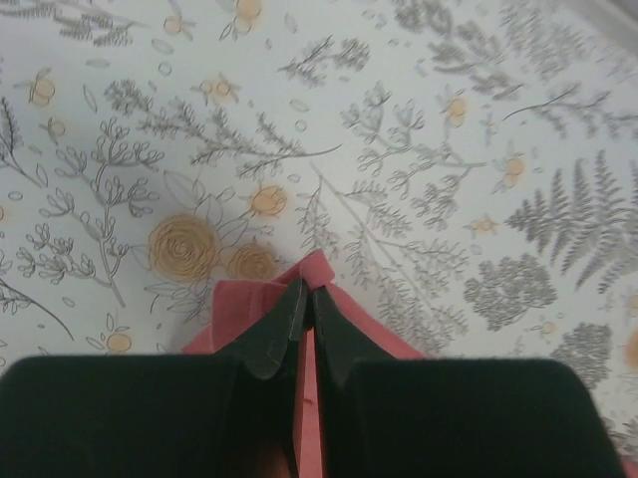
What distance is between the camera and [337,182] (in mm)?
236

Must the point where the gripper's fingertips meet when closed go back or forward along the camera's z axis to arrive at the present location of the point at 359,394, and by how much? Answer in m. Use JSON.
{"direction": "back", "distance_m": 0.118}

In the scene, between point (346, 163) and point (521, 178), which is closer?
point (346, 163)

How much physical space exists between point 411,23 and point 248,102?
0.109m

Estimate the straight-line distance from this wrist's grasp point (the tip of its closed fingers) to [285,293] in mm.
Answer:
23

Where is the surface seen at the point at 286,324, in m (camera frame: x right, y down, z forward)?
(-0.006, 0.021, 0.099)

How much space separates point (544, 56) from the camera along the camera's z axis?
0.253m

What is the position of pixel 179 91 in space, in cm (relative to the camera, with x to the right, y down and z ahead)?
(-7.1, -8.2, 21.1)

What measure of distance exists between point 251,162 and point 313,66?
2.60 inches

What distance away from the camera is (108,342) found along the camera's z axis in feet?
0.724

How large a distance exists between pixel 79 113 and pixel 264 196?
106 mm

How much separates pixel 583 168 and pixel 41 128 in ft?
1.111

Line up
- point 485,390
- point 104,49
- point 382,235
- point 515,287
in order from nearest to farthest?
point 485,390, point 104,49, point 382,235, point 515,287

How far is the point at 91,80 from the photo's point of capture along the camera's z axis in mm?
201

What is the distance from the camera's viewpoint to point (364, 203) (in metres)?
0.241

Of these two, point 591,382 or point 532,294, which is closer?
point 532,294

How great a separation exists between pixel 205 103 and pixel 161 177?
0.048 meters

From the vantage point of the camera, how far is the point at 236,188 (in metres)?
0.224

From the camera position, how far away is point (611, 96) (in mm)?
268

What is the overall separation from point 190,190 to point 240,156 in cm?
3.4

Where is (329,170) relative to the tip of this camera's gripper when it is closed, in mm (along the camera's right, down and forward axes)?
(12, -61, 84)

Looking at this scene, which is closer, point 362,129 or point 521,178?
point 362,129

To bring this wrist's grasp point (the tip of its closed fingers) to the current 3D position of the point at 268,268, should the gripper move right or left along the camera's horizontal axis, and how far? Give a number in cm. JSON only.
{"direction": "left", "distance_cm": 2.4}

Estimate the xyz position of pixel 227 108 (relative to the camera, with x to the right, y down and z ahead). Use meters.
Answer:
(-0.046, -0.075, 0.217)

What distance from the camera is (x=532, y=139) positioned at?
260 millimetres

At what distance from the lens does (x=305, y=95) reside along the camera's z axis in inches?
8.85

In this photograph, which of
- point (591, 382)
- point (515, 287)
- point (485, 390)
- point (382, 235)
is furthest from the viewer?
point (591, 382)
